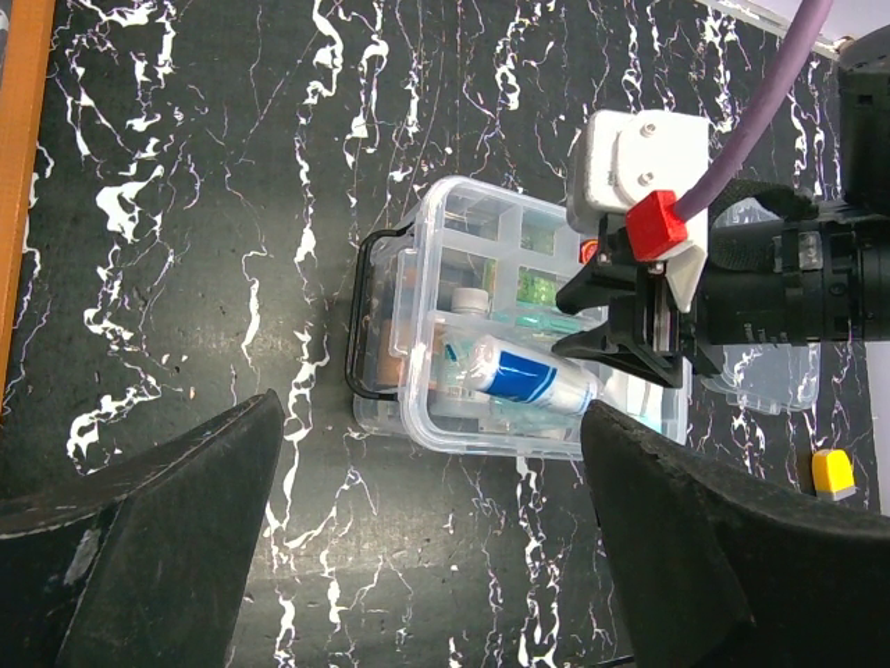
Question: left or right: which way does the white tube go to reach the dark handle?
Answer: left

Question: If the robot picked up the dark handle and carried it over to the white tube, would it move up or down in the image?
Answer: down

Question: Assess: does a 7 centimetres forward motion of the gripper leave the fingertips short of the white tube? Reply YES or NO.
Answer: YES

Question: fingertips past the dark handle after moving the gripper 40 centimetres forward? Reply YES or NO.
Answer: YES

